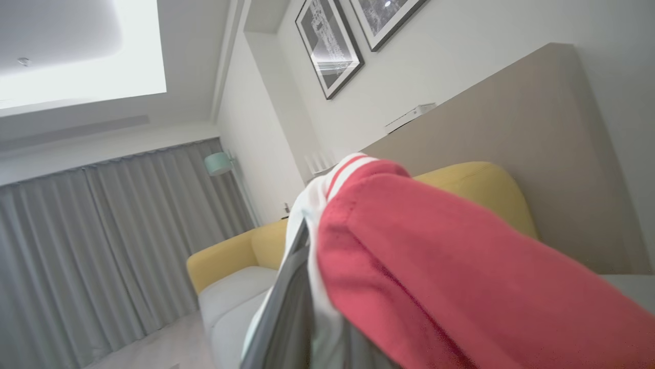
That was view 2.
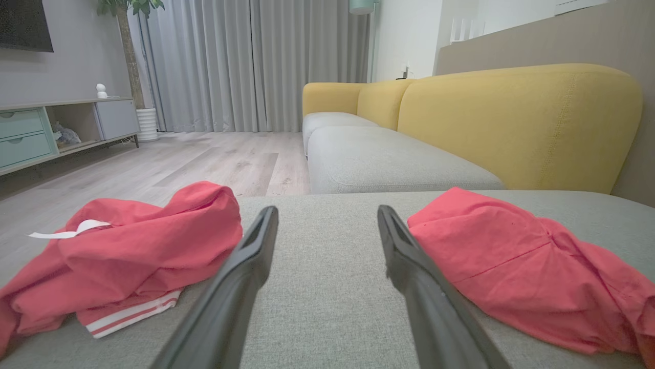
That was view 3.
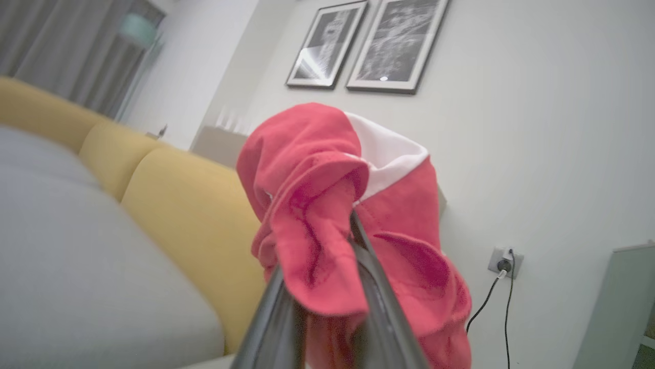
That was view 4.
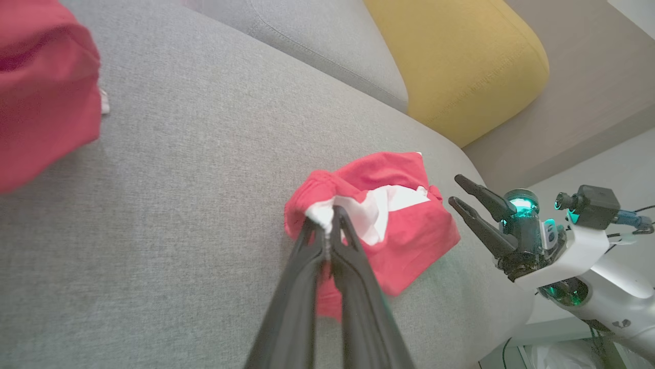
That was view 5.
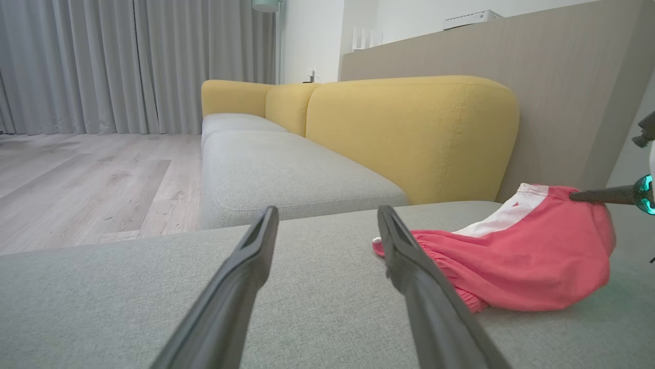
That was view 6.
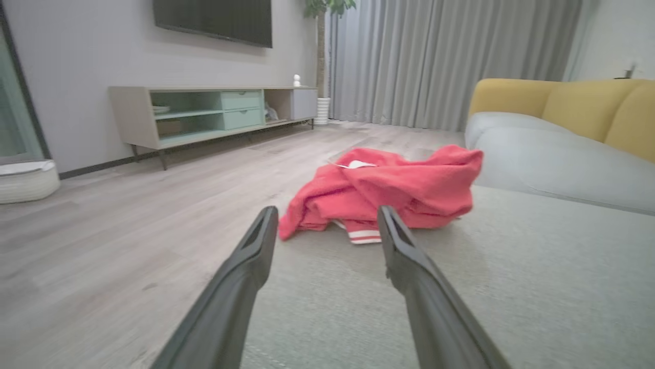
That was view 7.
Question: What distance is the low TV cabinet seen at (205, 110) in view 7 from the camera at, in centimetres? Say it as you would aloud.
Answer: one hundred ninety centimetres

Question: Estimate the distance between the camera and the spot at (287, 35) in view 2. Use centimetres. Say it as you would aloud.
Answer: one hundred eighty-nine centimetres

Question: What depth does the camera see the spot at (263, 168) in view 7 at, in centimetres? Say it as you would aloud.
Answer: one hundred seventy-one centimetres

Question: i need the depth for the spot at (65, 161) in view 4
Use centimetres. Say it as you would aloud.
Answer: one hundred thirty-six centimetres

